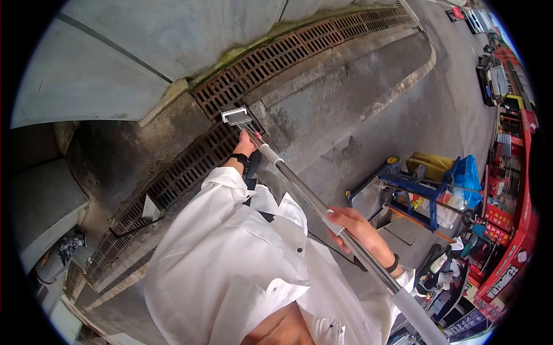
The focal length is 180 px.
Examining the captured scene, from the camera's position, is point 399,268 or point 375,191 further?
point 375,191

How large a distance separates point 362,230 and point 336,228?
0.051m

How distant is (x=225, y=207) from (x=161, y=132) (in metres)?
1.425

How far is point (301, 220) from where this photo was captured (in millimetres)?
599

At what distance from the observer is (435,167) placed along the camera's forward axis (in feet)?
3.827

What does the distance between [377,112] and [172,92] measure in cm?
213.6

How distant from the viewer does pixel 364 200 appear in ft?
6.068

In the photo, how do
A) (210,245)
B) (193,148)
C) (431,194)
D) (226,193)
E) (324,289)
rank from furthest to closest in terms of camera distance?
1. (193,148)
2. (431,194)
3. (226,193)
4. (324,289)
5. (210,245)

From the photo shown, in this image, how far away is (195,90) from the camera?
1.409 metres

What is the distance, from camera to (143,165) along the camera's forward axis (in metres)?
1.427

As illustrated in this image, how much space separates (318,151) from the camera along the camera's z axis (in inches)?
67.61

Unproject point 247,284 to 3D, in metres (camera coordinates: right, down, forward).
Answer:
(-0.031, 0.133, 0.175)

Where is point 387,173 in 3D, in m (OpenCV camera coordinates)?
(1.311, 0.018, 1.747)

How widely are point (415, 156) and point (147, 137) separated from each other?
2932 millimetres

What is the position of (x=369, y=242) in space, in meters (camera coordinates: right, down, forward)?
(0.177, 0.132, 0.275)

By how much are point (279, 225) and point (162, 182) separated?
1.594 m

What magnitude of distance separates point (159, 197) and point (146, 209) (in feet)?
0.788

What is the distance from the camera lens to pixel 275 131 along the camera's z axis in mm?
1576

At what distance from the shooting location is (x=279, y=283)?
17.6 cm

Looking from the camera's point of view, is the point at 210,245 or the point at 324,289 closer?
the point at 210,245

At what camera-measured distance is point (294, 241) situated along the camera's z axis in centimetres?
39.0

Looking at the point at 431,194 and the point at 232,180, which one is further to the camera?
the point at 431,194

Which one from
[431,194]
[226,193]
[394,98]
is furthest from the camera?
[394,98]
